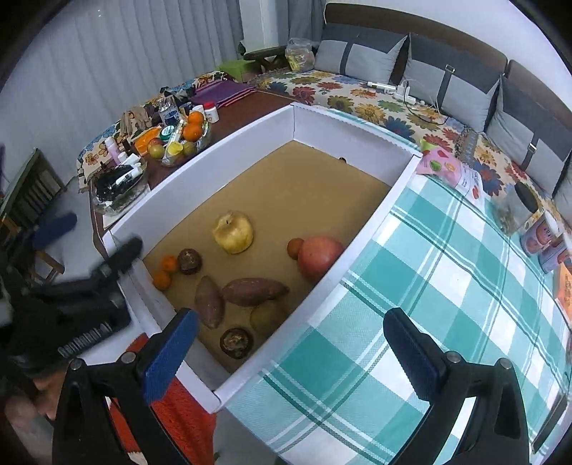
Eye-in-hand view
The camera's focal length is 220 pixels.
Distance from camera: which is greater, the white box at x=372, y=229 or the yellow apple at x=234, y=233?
the yellow apple

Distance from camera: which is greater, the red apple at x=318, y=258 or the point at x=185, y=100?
the point at x=185, y=100

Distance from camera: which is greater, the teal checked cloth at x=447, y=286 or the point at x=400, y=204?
the point at x=400, y=204

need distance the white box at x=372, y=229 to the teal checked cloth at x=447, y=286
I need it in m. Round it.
approximately 0.20 metres

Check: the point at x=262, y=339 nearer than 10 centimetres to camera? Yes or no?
no

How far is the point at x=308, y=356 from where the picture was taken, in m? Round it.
approximately 0.27 metres

